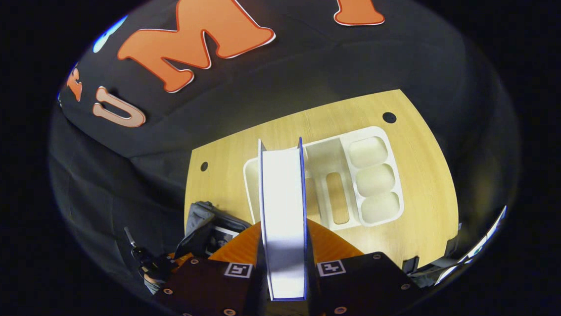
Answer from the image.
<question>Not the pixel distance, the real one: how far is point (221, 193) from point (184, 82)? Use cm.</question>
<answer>51</answer>
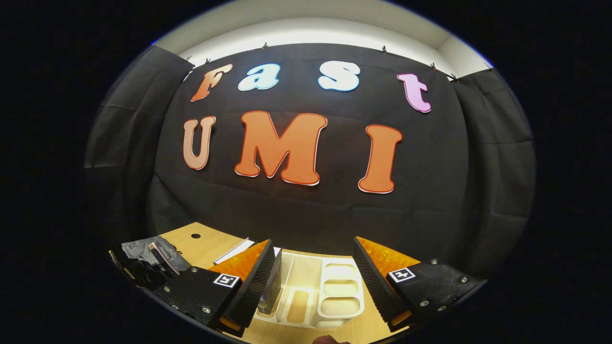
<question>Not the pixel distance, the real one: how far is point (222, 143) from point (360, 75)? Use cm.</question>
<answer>73</answer>
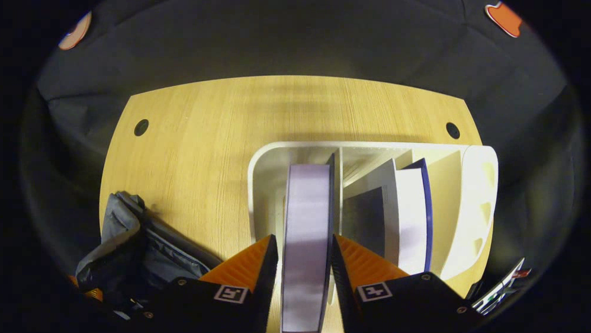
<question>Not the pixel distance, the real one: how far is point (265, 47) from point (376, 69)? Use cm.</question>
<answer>26</answer>
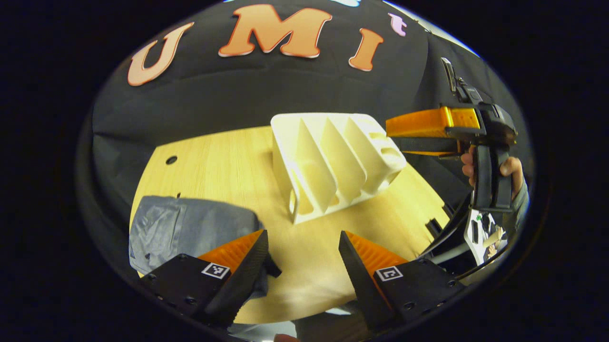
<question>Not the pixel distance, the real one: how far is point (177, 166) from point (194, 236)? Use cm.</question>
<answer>31</answer>
